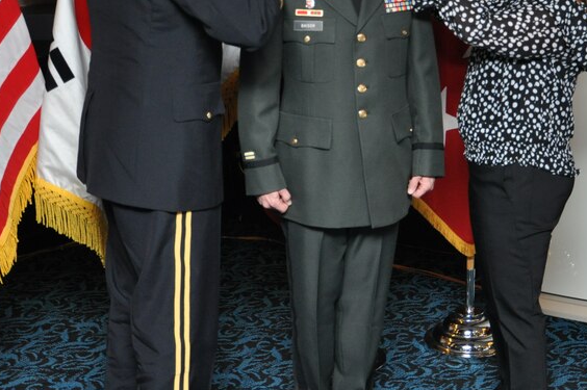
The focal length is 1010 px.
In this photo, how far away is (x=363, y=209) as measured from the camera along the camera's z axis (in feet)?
8.58

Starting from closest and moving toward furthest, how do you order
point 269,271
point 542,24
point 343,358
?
point 542,24
point 343,358
point 269,271

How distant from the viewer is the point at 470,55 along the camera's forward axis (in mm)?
2641

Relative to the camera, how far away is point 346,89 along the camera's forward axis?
2.56 m

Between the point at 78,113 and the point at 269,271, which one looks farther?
the point at 269,271

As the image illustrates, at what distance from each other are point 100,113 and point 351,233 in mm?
741

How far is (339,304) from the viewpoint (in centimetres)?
278

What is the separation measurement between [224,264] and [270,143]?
1.93 m

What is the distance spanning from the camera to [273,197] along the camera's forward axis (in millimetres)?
2598

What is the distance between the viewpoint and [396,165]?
2.66m

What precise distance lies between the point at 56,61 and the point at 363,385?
1.23m

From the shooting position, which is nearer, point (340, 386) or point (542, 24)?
point (542, 24)

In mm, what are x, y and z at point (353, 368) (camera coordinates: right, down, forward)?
(166, 476, 2813)

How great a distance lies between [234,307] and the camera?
395 centimetres

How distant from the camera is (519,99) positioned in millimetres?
2465

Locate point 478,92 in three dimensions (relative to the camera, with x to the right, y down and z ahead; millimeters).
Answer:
(471, -262, 2550)

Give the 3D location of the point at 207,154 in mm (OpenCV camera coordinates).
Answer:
(-200, -96, 2400)

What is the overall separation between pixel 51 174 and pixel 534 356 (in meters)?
1.40

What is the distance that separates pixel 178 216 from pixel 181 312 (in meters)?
0.23

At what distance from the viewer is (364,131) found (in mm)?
2587

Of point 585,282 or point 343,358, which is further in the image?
point 585,282

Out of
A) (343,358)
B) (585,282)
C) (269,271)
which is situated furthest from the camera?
(269,271)

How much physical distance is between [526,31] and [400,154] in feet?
1.63
